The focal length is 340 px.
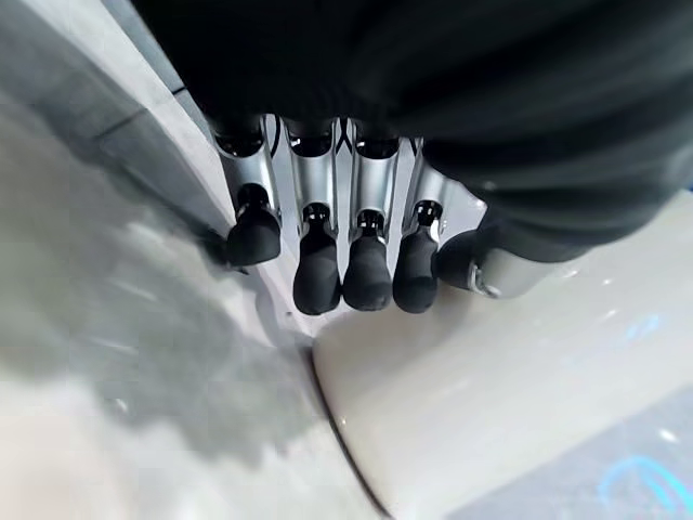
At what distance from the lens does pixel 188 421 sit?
0.264 ft

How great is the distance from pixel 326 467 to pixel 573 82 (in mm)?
151

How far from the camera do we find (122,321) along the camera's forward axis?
0.252ft

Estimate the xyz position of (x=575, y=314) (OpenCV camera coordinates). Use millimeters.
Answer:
(94, 14, 147)

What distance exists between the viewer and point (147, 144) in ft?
0.469

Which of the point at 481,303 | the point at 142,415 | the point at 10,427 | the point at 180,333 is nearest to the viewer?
the point at 10,427

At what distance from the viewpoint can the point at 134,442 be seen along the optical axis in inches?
2.59

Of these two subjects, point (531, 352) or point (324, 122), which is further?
point (531, 352)

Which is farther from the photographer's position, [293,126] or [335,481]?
[335,481]

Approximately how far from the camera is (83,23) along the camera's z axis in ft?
0.486

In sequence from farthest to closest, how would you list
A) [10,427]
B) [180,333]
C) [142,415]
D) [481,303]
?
[481,303] > [180,333] > [142,415] > [10,427]

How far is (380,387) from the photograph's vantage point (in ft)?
0.541

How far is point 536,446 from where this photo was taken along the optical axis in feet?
0.521

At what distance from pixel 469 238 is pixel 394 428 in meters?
0.102

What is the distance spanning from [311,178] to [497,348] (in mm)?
105

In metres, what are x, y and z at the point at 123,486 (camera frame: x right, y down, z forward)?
(-0.041, 0.036, 0.060)

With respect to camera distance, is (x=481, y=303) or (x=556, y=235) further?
(x=481, y=303)

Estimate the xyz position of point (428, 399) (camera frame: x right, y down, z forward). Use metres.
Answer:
(0.033, 0.053, 0.155)

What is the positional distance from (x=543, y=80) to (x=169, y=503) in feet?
0.311

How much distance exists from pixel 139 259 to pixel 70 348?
0.128 feet

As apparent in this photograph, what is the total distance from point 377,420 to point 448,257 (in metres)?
0.095

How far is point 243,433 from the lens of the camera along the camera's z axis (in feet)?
0.329

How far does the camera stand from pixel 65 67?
0.118 m
